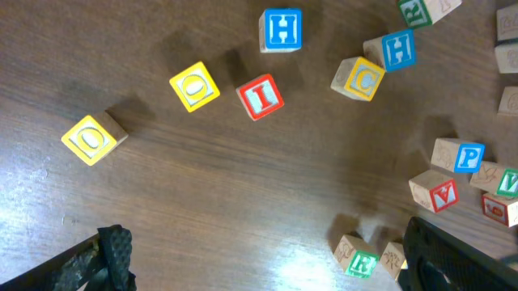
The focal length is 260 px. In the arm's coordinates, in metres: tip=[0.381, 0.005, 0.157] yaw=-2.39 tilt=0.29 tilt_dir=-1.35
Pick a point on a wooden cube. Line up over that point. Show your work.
Wooden cube: at (95, 136)
Where the gripper would land: (232, 145)
Offset right in the picture ≈ -0.110 m
Offset up in the picture ≈ 0.015 m
Picture right, in the arm's axes = (cos(yaw), sin(yaw)) = (cos(-2.39), sin(-2.39)) = (-0.731, -0.683)
Picture up, in the arm's axes = (-sin(yaw), cos(yaw)) = (0.683, -0.731)
Move = offset right · picture right + offset up · picture up = -0.110 · (-0.731, -0.683) + 0.015 · (0.683, -0.731) = (0.091, 0.064) m
Target = tip + move = (0.381, 0.005) + (0.091, 0.064) = (0.472, 0.069) m
Distance to move = √(0.091² + 0.064²) = 0.111 m
Lined up before moving (within 0.02 m)? 0.111 ≥ 0.02, so no
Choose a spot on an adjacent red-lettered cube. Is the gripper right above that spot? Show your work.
Adjacent red-lettered cube: at (260, 95)
Where the gripper would land: (232, 145)
Offset right in the picture ≈ 0.022 m
Offset up in the picture ≈ 0.048 m
Picture right, in the arm's axes = (cos(yaw), sin(yaw)) = (cos(-2.39), sin(-2.39)) = (-0.731, -0.683)
Picture up, in the arm's axes = (-sin(yaw), cos(yaw)) = (0.683, -0.731)
Move = offset right · picture right + offset up · picture up = 0.022 · (-0.731, -0.683) + 0.048 · (0.683, -0.731) = (0.017, -0.050) m
Target = tip + move = (0.381, 0.005) + (0.017, -0.050) = (0.398, -0.045) m
Distance to move = √(0.017² + (-0.050)²) = 0.053 m
Lined up (within 0.02 m)? 0.053 ≥ 0.02, so no
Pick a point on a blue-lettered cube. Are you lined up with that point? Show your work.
Blue-lettered cube: at (389, 51)
Where the gripper would land: (232, 145)
Offset right in the picture ≈ 0.136 m
Offset up in the picture ≈ 0.089 m
Picture right, in the arm's axes = (cos(yaw), sin(yaw)) = (cos(-2.39), sin(-2.39)) = (-0.731, -0.683)
Picture up, in the arm's axes = (-sin(yaw), cos(yaw)) = (0.683, -0.731)
Move = offset right · picture right + offset up · picture up = 0.136 · (-0.731, -0.683) + 0.089 · (0.683, -0.731) = (-0.039, -0.158) m
Target = tip + move = (0.381, 0.005) + (-0.039, -0.158) = (0.342, -0.153) m
Distance to move = √((-0.039)² + (-0.158)²) = 0.163 m
Lined up (within 0.02 m)? 0.163 ≥ 0.02, so no
